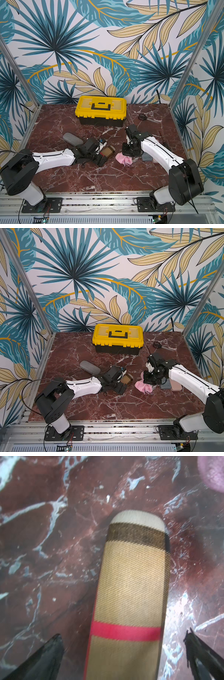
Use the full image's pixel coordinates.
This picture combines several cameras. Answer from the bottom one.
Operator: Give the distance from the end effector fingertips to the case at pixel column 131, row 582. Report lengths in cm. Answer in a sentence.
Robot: The case at pixel column 131, row 582 is located 4.0 cm from the end effector's fingertips.
